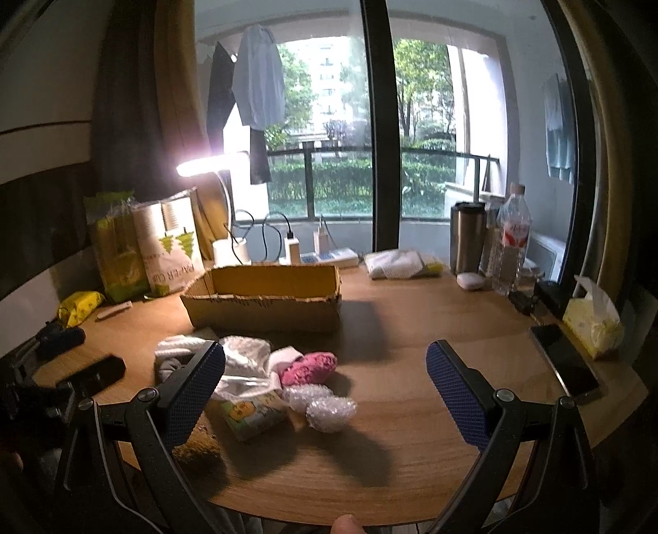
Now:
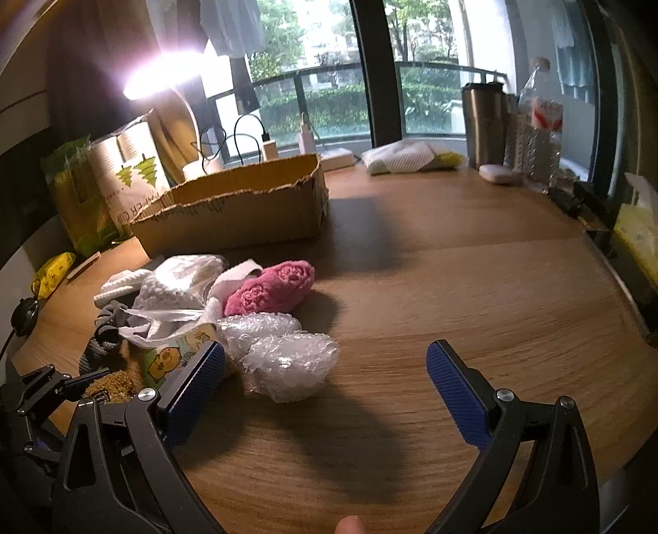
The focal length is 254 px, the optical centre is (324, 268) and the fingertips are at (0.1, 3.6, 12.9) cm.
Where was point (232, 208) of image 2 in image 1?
[276, 307]
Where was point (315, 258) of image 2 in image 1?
[334, 349]
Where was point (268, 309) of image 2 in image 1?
[312, 381]
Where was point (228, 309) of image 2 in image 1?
[285, 380]
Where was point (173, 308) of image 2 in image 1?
[244, 375]
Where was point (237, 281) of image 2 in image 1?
[288, 362]
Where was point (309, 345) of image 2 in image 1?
[343, 403]
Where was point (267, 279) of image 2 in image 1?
[310, 364]
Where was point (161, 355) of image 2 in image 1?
[238, 405]
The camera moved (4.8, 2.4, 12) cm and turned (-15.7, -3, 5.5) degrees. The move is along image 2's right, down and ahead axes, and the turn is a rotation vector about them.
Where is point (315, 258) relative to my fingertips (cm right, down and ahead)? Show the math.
Same point in image 1: (334, 349)
Lens distortion: small
Without the rotation = (334, 349) rotated by (15.7, 3, -5.5) degrees = (351, 275)
Disparity in x = 351 - 315 = 36 px
Pixels from centre = 351 - 324 = 27 px
Depth = (focal length * move right - pixels from centre * move ahead) / disparity = (254 * 4.8 - 27 * 12) / 36 = (1219.2 - 324) / 36 = 895.2 / 36 = 24.9 cm
Right of the camera = (x - centre x) * depth / focal length = (315 - 324) * 24.9 / 254 = -0.9 cm
Down from the camera = (y - centre y) * depth / focal length = (258 - 268) * 24.9 / 254 = -1.0 cm
From the fingertips = (right, down, depth) - fingertips = (-0.9, -1.0, 24.9) - (0.1, 3.6, 12.9) = (-1.0, -4.6, 12.0) cm
If I closed now, would that point be between the fingertips? no
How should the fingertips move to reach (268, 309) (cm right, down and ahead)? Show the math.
Same point in image 1: (312, 381)
Lens distortion: small
Without the rotation = (312, 381) rotated by (15.7, 3, -5.5) degrees = (333, 305)
Disparity in x = 333 - 268 = 65 px
Pixels from centre = 333 - 324 = 9 px
Depth = (focal length * move right - pixels from centre * move ahead) / disparity = (254 * 4.8 - 9 * 12) / 65 = (1219.2 - 108) / 65 = 1111.2 / 65 = 17.1 cm
Right of the camera = (x - centre x) * depth / focal length = (268 - 324) * 17.1 / 254 = -3.8 cm
Down from the camera = (y - centre y) * depth / focal length = (309 - 268) * 17.1 / 254 = 2.8 cm
From the fingertips = (right, down, depth) - fingertips = (-3.8, 2.8, 17.1) - (0.1, 3.6, 12.9) = (-3.9, -0.8, 4.2) cm
If I closed now, would that point be between the fingertips? no
